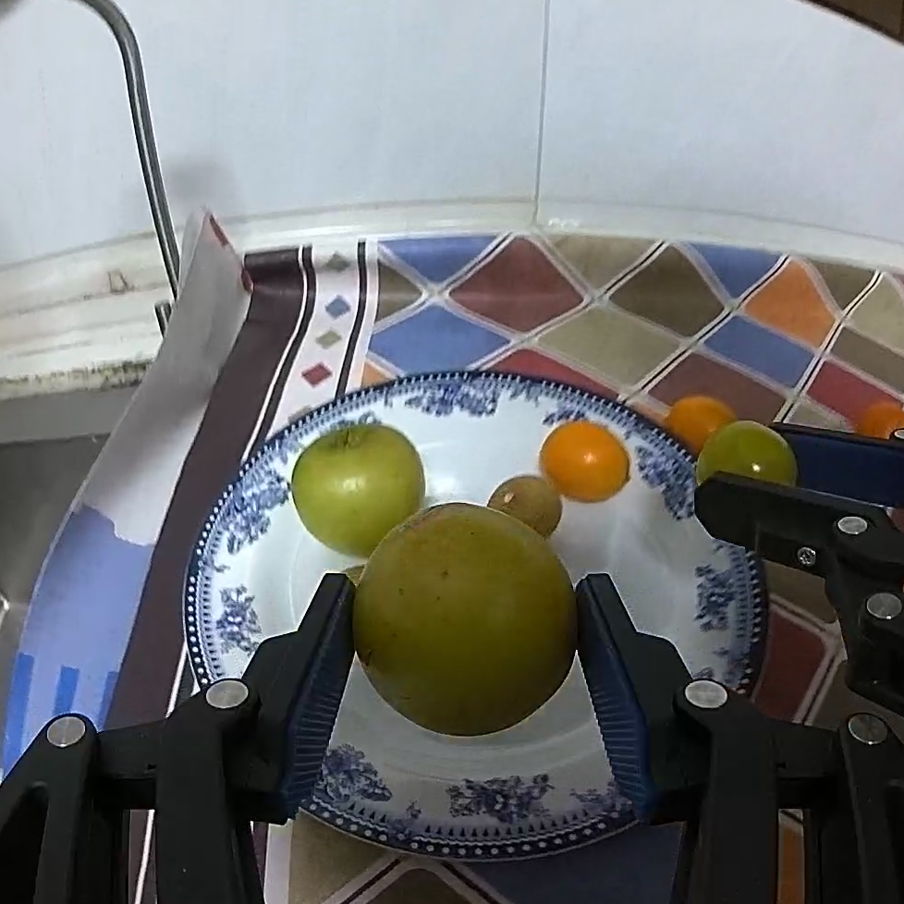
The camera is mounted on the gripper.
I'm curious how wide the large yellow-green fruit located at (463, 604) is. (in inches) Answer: 1.7 in
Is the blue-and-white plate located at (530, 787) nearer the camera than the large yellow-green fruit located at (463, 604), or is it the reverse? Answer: the large yellow-green fruit
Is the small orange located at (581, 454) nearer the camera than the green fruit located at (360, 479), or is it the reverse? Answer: the green fruit
